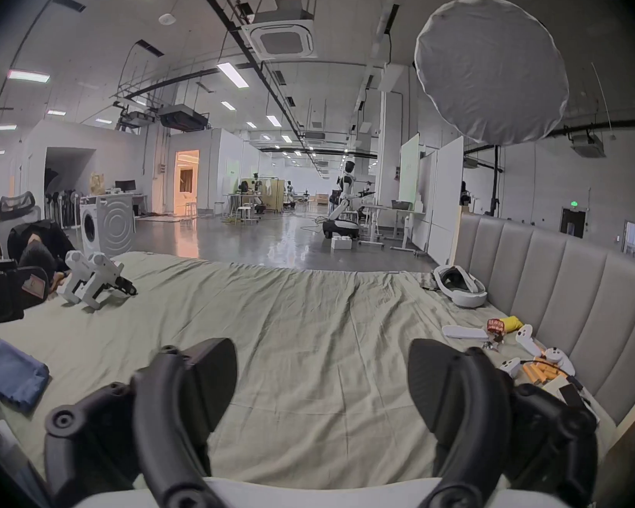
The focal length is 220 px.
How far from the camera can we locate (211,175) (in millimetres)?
6238

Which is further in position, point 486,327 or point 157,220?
point 157,220

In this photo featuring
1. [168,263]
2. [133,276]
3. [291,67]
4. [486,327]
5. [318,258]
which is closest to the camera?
[486,327]

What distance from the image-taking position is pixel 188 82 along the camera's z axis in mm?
4450

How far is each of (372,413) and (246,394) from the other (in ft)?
0.767

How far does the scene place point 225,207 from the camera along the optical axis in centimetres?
655.5

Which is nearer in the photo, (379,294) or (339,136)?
(379,294)

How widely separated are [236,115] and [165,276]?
7.657 m

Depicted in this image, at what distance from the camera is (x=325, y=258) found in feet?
10.120

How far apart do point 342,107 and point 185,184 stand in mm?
5918

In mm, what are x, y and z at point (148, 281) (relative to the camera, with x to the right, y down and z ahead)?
(-697, 117, 726)

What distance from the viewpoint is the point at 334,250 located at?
354.3 cm

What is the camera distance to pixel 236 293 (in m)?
0.746

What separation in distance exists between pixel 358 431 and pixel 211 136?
7.862 m

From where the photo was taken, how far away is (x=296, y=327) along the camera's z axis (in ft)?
1.907

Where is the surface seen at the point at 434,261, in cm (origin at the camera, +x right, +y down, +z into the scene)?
(185.6, 13.1, 315.3)

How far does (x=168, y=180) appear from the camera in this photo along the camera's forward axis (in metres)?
6.051

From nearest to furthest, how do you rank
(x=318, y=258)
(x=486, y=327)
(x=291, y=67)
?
1. (x=486, y=327)
2. (x=318, y=258)
3. (x=291, y=67)

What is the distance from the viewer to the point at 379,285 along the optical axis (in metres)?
0.905

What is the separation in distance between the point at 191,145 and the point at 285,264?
20.258 ft

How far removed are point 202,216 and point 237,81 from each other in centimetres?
410.0

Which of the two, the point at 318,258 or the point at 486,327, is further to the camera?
the point at 318,258

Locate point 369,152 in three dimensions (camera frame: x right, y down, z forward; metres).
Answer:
(1.708, -3.321, 6.547)
